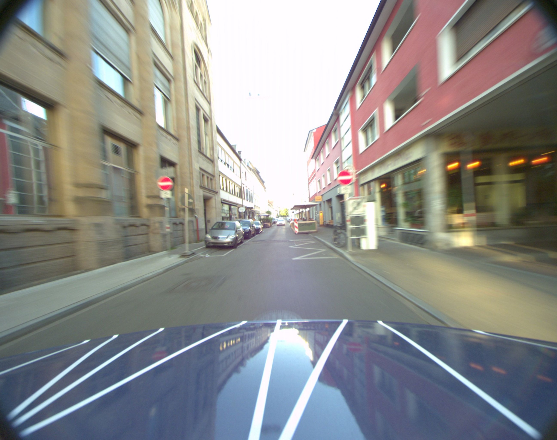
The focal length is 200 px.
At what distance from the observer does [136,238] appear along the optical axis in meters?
9.05

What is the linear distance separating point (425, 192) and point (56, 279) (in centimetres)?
1188

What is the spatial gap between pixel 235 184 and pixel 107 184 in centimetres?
1970

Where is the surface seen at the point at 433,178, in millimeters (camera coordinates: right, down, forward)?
(4928, -1407, 6283)

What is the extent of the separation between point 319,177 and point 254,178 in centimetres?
2373

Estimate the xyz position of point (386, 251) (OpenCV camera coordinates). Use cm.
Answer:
(415, 114, 762)

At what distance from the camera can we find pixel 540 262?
4913mm

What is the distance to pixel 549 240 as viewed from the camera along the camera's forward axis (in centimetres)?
626

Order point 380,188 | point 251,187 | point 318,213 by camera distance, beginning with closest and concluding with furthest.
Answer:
point 380,188
point 318,213
point 251,187

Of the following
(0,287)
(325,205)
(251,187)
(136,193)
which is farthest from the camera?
(251,187)

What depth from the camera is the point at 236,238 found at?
11.4m

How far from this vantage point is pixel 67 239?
20.2ft

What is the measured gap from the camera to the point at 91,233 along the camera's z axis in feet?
20.9

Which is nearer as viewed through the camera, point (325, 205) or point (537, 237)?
point (537, 237)

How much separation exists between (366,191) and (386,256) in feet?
20.7

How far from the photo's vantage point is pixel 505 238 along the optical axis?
6286 millimetres

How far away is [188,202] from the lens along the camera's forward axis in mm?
8607

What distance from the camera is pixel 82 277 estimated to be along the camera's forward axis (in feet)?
19.8

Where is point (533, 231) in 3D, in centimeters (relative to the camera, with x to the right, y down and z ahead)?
(814, 31, 626)

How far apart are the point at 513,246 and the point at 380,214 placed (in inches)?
190

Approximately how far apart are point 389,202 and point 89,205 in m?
14.8

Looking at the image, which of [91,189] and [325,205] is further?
[325,205]

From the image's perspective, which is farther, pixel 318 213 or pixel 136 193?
pixel 318 213
